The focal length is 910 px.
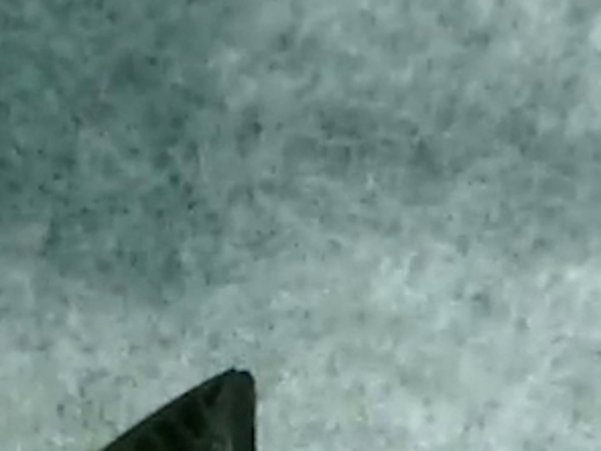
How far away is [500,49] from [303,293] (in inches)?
1.76

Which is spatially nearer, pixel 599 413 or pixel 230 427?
pixel 230 427

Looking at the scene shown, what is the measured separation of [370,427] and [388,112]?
0.049 m

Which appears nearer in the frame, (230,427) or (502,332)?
(230,427)

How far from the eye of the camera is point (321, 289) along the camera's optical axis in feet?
0.441

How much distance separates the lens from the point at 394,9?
123 millimetres

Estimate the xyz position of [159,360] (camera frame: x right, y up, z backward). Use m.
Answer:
(-0.021, -0.020, -0.139)

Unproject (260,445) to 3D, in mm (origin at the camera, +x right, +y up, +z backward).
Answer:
(-6, -34, -142)

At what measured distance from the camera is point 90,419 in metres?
0.142

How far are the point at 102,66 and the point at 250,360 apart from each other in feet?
0.157

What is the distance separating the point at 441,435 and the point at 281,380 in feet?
0.087

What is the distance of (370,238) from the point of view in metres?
0.132

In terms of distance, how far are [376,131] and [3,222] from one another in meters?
0.055

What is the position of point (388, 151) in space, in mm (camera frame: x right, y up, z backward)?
(12, 10, -128)

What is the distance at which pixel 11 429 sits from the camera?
0.467ft

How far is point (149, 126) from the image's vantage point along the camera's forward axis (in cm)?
12.9

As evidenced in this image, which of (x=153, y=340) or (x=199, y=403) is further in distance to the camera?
(x=153, y=340)

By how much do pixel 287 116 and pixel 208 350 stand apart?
3.7 cm

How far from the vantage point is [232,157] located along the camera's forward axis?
0.425 ft

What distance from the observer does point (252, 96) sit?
127 mm

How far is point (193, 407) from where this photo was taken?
0.384 feet
